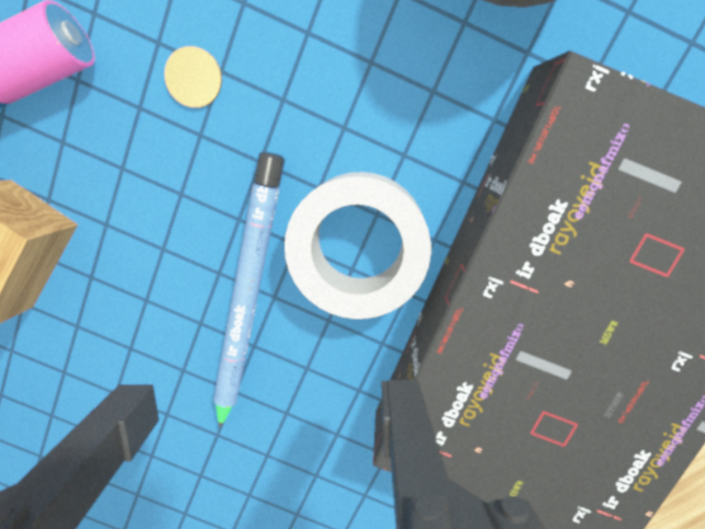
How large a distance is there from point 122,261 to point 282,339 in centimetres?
7.0

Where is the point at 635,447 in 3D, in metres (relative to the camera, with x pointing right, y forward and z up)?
(0.094, 0.153, -0.061)

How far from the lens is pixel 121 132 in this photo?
0.172m

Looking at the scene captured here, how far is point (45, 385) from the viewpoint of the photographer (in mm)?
205

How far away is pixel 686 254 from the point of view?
13.5cm

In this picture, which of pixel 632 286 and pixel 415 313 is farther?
pixel 415 313

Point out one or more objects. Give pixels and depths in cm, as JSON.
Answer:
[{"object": "box", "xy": [595, 302], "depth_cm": 14.1}, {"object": "block", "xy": [4, 251], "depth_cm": 15.9}, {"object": "battery", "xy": [18, 60], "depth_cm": 14.8}, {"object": "coin", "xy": [193, 76], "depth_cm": 16.3}, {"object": "pen", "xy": [247, 279], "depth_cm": 17.4}]

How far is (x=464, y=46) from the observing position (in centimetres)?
15.5

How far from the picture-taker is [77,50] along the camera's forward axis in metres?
0.155

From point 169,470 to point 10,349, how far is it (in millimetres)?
85

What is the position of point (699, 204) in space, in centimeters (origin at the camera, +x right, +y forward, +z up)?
(9.9, 13.0, 1.7)

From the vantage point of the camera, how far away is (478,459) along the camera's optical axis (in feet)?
0.521

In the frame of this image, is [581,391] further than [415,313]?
No

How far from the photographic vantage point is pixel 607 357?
0.145 meters

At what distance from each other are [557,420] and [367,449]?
0.084 meters

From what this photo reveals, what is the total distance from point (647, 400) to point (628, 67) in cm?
11.0

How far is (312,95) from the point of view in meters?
0.163
